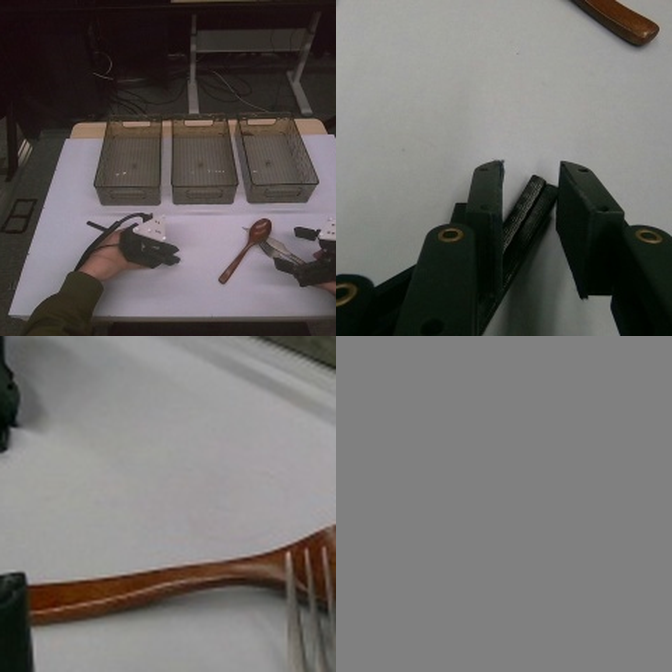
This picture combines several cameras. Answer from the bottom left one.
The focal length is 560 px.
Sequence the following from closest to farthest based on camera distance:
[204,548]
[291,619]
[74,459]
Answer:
[291,619] < [204,548] < [74,459]

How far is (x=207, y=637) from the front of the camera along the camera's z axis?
17.3 cm

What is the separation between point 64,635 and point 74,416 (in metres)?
0.135

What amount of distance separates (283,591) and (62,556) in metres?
0.087

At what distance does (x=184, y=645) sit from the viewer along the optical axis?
173mm

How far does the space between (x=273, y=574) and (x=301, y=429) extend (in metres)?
0.092

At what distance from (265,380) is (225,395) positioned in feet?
0.072

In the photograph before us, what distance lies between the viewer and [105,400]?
0.965 feet

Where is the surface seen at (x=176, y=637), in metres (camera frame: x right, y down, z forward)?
(0.003, 0.043, 0.176)

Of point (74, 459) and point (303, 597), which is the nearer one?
point (303, 597)

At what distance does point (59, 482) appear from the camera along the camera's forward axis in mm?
251

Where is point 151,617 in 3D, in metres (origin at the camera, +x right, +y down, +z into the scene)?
(-0.005, 0.038, 0.185)

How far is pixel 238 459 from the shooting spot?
234mm

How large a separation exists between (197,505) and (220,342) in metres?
0.130

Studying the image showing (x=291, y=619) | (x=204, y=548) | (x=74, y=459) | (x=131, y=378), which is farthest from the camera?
(x=131, y=378)

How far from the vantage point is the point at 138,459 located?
0.821ft

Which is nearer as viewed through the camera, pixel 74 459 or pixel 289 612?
pixel 289 612

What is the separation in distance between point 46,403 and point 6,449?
3.9 cm

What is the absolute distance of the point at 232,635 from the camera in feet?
0.562

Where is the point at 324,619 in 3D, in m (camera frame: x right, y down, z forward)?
(0.049, 0.036, 0.166)

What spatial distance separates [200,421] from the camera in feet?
0.857

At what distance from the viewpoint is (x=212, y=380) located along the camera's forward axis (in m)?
0.285

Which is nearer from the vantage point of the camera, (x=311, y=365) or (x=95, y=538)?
(x=95, y=538)
